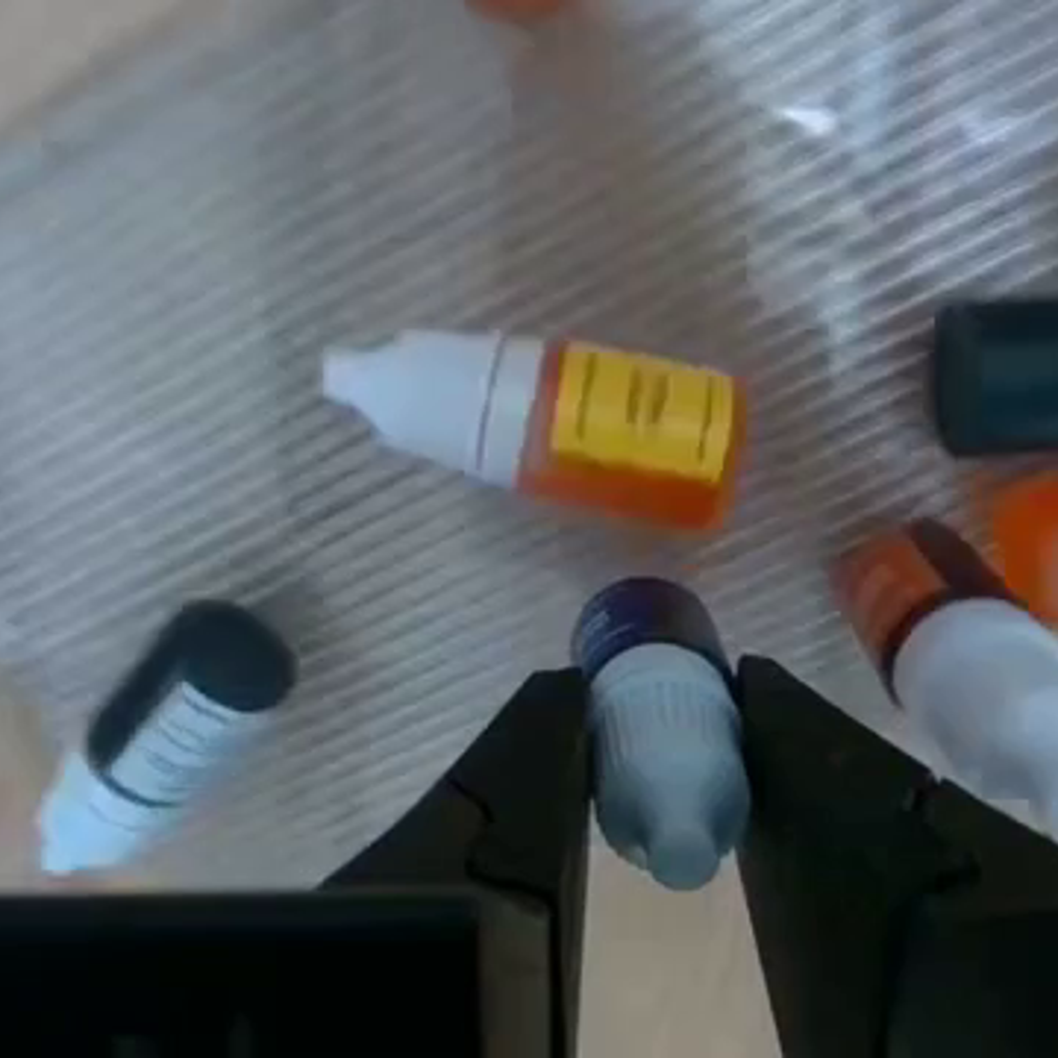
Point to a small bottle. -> 659,733
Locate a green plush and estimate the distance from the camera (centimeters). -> green plush not visible
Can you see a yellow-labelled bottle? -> yep
